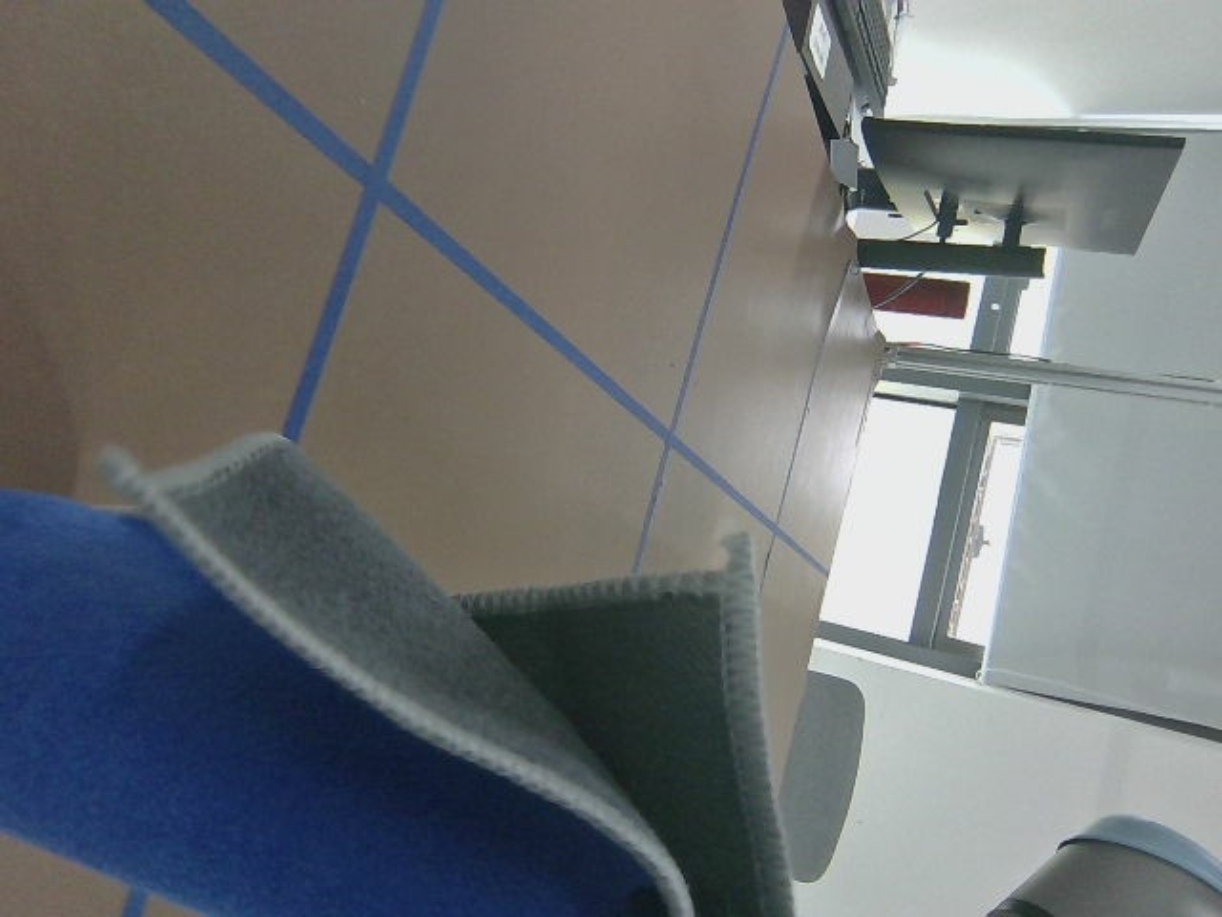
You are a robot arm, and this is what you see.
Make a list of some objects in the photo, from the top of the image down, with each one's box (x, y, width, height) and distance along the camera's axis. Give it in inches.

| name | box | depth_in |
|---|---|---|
| black electronic device | [785, 0, 118, 143] | 51.3 |
| black electronic device | [850, 118, 336, 159] | 44.1 |

